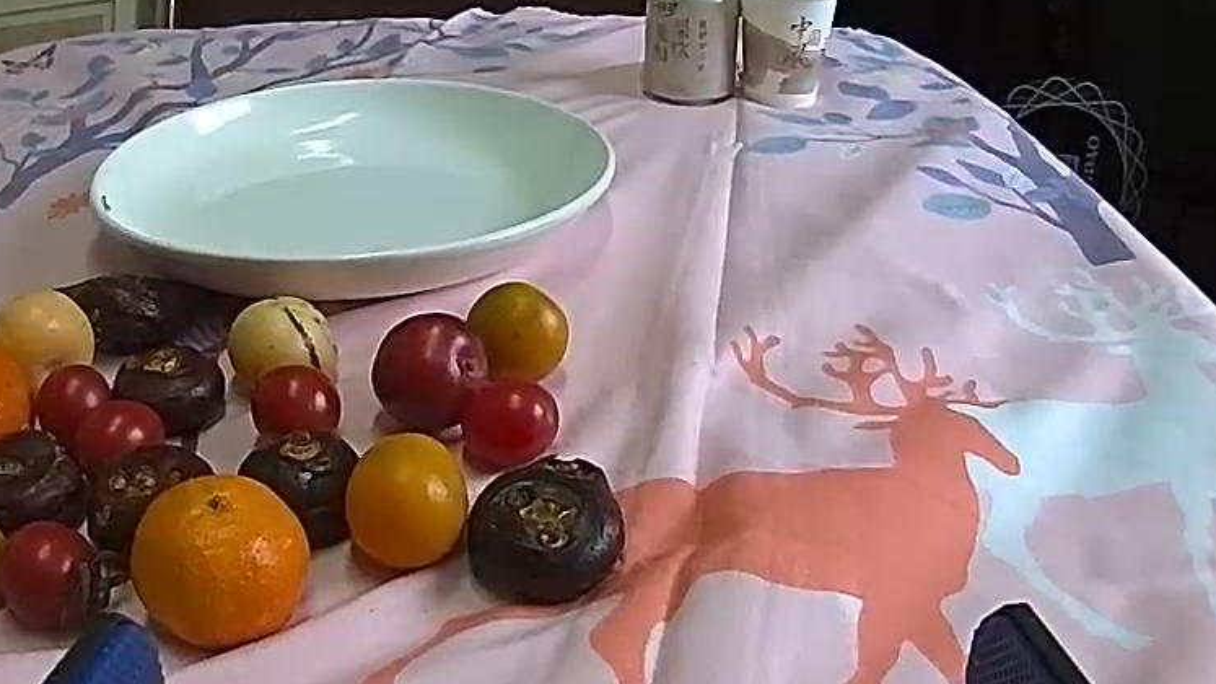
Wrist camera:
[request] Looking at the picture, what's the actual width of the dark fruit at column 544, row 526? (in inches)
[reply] 1.7 inches or so.
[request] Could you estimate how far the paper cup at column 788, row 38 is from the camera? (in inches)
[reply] Looks like 25.5 inches.
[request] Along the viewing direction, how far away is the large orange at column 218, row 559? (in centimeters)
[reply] I'd estimate 23.2 centimeters.
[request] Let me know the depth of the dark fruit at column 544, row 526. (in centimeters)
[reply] Looks like 27.0 centimeters.
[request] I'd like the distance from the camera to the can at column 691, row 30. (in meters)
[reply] I'd say 0.657 meters.
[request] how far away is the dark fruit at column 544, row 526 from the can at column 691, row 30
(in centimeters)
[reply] ~47.5 centimeters
